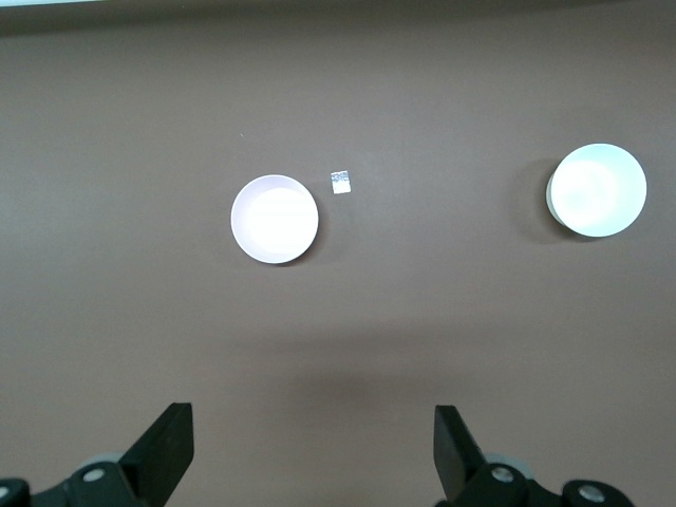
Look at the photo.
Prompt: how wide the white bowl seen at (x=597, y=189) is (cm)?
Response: 12.2

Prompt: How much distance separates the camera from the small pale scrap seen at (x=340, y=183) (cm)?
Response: 58.7

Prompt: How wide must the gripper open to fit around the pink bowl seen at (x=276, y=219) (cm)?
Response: 12.2

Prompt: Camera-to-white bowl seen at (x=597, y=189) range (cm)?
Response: 54.8

